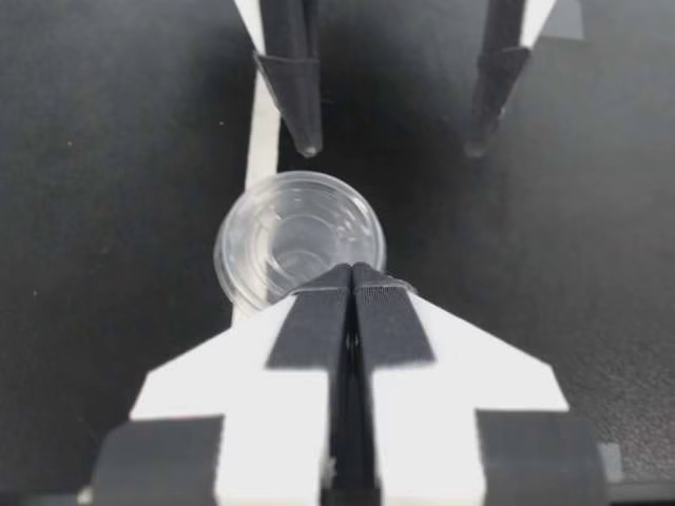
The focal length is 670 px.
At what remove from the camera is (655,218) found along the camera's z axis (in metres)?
0.23

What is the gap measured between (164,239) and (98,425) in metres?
0.06

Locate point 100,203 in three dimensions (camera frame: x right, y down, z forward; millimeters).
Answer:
(-80, -14, 209)

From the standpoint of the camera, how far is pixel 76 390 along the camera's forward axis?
7.55 inches

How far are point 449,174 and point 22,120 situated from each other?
139 millimetres

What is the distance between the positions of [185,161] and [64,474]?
0.324 ft

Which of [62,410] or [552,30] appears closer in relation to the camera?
[62,410]

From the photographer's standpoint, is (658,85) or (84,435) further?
(658,85)

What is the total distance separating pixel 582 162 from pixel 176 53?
0.14 metres

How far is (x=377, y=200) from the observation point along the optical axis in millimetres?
219

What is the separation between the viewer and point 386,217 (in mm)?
218

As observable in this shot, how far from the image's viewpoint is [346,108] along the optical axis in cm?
22.8

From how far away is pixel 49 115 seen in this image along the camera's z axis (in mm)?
216

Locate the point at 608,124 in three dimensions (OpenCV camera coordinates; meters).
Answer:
(0.088, -0.044, 0.237)

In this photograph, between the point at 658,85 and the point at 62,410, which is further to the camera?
the point at 658,85

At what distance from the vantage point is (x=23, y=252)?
0.20 m

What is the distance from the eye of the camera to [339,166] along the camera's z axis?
221 mm

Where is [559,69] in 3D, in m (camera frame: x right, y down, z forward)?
(0.072, -0.065, 0.242)

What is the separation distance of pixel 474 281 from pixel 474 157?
4.4 centimetres

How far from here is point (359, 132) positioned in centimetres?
22.6
